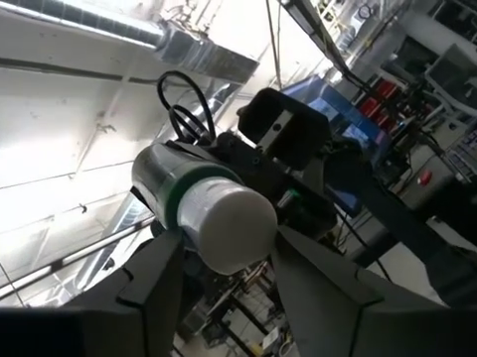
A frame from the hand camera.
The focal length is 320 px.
> Looking at the white lid, how wide is it (cm)?
2.6 centimeters
